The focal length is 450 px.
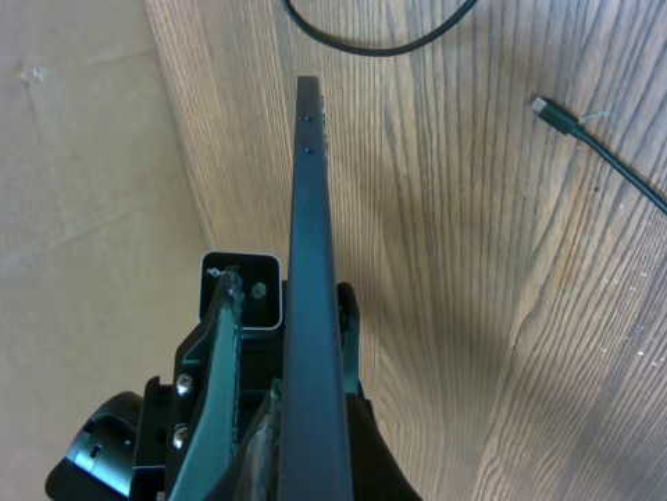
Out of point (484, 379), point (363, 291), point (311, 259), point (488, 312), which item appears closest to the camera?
point (311, 259)

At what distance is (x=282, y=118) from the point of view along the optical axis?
1.284ft

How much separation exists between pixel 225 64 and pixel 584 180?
11.87 inches

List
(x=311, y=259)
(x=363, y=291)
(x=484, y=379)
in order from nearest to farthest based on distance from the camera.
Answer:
(x=311, y=259) < (x=484, y=379) < (x=363, y=291)

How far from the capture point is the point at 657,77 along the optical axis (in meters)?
0.232

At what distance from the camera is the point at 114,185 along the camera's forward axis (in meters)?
0.450

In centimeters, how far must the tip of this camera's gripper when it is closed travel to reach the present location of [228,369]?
5.0

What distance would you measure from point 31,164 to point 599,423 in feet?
1.708

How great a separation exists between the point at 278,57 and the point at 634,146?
257mm

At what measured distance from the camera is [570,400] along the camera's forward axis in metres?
0.369

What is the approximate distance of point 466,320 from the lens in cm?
39.0

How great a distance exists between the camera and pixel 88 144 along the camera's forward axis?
0.415m

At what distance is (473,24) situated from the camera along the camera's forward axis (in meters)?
0.268

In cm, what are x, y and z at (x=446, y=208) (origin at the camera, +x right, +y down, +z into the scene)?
(8.6, -3.2, 34.3)

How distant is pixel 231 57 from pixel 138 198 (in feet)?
0.605

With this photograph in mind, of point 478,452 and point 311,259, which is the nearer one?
point 311,259

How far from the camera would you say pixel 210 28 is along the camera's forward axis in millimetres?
385

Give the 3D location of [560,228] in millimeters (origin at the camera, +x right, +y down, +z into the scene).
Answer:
(152, -14, 301)

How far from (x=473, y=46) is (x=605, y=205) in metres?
0.127

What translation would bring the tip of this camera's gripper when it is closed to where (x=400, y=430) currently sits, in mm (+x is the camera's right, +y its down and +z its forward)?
(81, 178, 438)

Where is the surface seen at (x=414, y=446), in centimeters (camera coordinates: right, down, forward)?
(9.6, 23.2, 53.5)

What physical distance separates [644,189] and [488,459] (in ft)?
1.083

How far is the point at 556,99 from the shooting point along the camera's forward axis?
0.863 feet

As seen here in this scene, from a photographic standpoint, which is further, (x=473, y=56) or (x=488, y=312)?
(x=488, y=312)

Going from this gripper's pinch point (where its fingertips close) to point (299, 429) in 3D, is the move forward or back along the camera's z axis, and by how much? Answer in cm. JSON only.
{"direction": "back", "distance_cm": 3.0}

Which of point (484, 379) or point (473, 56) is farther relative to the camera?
point (484, 379)

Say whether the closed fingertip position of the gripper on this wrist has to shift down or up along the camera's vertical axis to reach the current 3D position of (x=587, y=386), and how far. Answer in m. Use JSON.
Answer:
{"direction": "down", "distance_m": 0.072}
